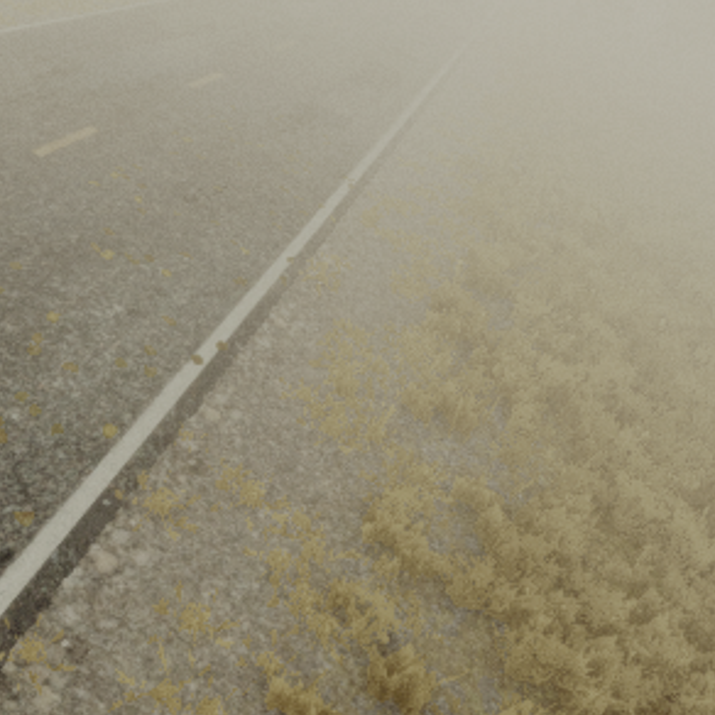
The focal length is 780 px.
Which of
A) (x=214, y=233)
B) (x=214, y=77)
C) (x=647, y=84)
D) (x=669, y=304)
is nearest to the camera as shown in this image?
(x=214, y=233)

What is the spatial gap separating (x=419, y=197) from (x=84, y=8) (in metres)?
9.17

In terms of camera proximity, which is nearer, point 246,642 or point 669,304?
point 246,642

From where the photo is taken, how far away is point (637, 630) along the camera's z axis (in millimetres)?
7854

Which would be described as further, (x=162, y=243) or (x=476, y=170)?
(x=476, y=170)

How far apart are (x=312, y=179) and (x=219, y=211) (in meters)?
2.65

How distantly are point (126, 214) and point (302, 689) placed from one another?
616cm

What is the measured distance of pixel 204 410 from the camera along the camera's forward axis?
758 cm

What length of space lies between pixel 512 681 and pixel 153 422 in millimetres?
3610

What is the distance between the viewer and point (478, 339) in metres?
10.3

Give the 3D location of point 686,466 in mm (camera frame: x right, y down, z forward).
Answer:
(3762, 1192, 9870)

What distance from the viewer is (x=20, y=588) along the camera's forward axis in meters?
5.30

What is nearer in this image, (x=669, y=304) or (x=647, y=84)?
(x=669, y=304)

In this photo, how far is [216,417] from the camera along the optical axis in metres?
7.58

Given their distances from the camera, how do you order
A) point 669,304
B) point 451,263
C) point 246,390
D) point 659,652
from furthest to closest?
point 669,304, point 451,263, point 246,390, point 659,652

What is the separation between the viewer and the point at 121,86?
42.6 ft

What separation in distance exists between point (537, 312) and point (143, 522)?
672cm

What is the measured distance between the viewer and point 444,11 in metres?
33.3

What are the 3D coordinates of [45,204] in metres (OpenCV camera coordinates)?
(-3.81, -1.88, 9.01)

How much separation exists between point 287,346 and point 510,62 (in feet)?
77.5

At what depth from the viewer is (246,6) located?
21663 millimetres

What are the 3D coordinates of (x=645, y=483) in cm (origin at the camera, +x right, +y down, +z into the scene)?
(307, 130, 919)
